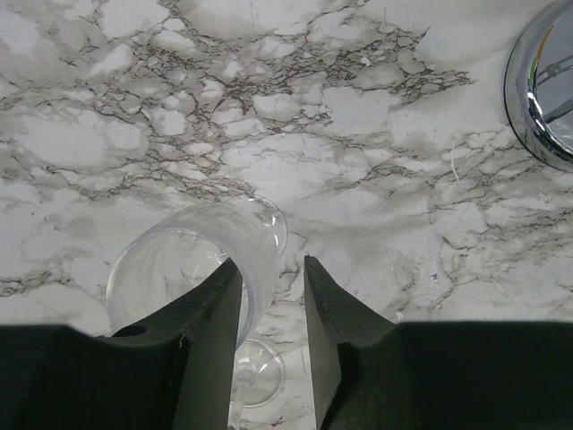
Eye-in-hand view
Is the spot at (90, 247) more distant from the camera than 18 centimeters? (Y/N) Y.
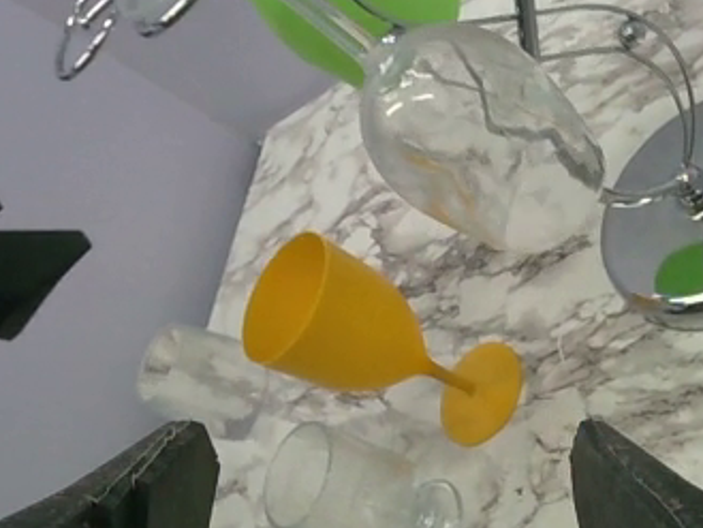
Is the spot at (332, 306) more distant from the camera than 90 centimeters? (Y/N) N.
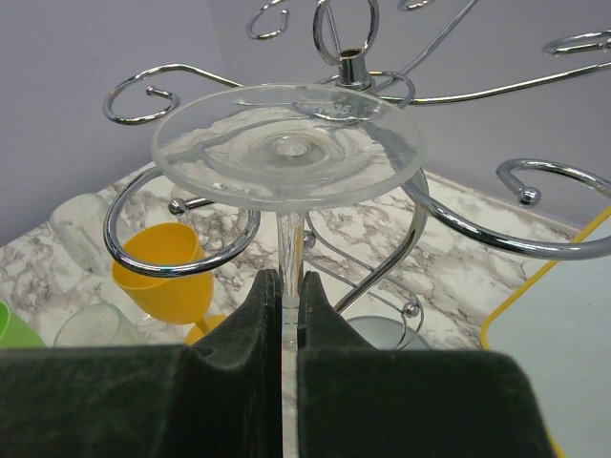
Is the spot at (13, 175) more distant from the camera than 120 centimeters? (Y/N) N.
